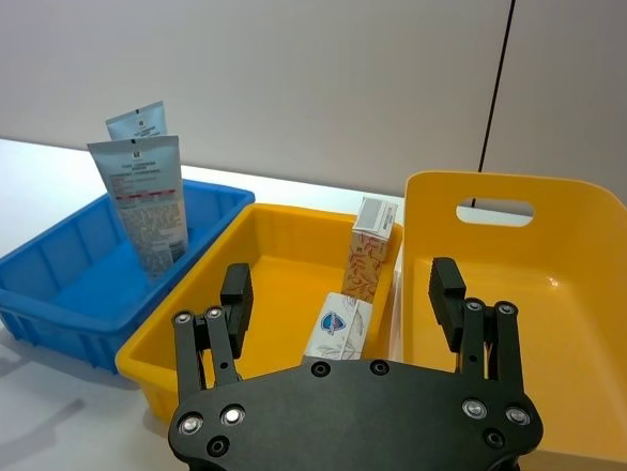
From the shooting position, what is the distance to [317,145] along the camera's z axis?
61.9cm

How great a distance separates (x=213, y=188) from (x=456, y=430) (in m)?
0.45

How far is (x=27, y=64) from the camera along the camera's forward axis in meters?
0.72

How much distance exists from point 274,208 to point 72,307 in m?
0.24

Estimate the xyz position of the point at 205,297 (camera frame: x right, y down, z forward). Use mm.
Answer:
(-102, 58, 402)

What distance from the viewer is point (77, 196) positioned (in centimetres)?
66.0

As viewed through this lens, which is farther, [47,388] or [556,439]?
[47,388]

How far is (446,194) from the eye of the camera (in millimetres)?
416

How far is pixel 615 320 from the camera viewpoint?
354 millimetres

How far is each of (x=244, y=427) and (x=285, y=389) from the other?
0.01 meters

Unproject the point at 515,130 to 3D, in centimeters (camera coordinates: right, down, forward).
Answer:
(24.6, -12.9, 50.1)

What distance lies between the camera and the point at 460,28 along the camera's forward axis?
462 mm

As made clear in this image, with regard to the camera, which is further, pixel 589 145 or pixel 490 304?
pixel 589 145

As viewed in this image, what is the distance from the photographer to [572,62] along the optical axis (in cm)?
43.9

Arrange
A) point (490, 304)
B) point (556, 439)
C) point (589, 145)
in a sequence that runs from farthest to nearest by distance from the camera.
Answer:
point (589, 145) → point (490, 304) → point (556, 439)

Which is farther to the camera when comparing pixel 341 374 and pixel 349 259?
pixel 349 259

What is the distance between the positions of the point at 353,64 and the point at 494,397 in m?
0.49

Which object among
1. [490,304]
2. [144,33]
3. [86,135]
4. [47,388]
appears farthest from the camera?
[86,135]

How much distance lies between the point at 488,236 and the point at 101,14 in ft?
2.04

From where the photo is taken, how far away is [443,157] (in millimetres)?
558

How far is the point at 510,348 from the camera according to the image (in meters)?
0.14

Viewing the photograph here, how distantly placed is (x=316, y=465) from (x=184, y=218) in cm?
36.1

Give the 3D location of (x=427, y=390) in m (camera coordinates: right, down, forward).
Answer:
(0.031, 0.043, 0.116)
